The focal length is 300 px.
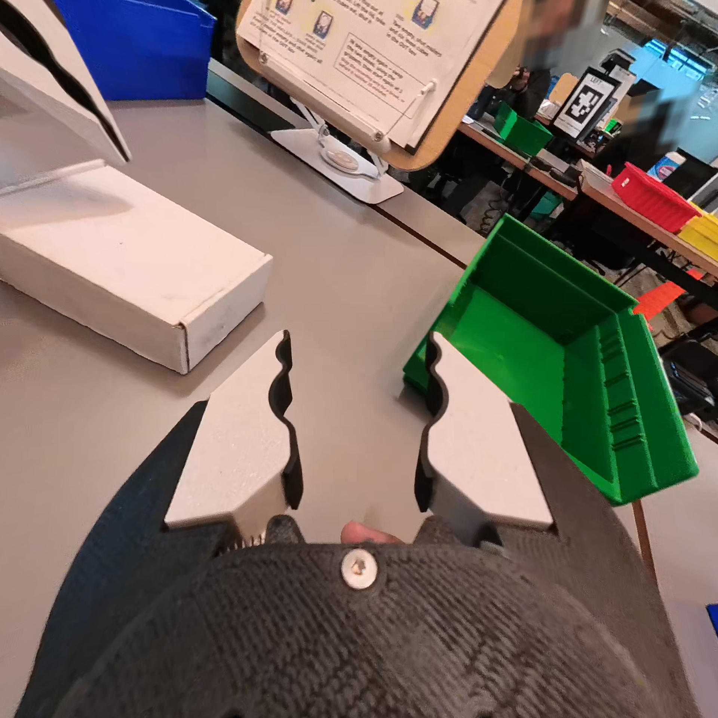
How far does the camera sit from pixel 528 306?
45.9 centimetres

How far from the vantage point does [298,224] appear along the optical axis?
0.40 meters

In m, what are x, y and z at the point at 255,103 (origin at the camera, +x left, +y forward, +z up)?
(0.201, 0.587, 0.497)

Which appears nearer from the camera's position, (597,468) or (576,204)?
(597,468)

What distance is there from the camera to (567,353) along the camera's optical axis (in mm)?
443

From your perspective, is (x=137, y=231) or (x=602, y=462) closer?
(x=137, y=231)

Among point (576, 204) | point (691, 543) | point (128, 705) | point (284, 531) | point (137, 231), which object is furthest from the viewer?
point (576, 204)

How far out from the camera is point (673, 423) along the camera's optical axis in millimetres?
246

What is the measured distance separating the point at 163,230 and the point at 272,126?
461 mm

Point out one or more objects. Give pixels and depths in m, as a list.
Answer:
- empty green bin [544, 361]: 0.418 m
- blue bin [143, 50]: 0.396 m
- white mailer box [128, 264]: 0.198 m
- grey bench [341, 241]: 0.413 m
- grey table [349, 272]: 0.376 m
- document stand [361, 62]: 0.392 m

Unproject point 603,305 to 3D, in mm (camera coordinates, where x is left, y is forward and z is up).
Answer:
(-334, 412, 73)

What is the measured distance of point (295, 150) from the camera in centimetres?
51.8

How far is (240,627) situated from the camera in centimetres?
4.3

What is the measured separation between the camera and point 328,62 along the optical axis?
1.310 feet

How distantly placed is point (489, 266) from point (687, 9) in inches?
293.19

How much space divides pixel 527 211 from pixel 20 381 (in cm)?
209.4

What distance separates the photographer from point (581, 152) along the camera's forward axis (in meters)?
2.50

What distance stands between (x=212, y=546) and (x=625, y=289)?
14.273ft
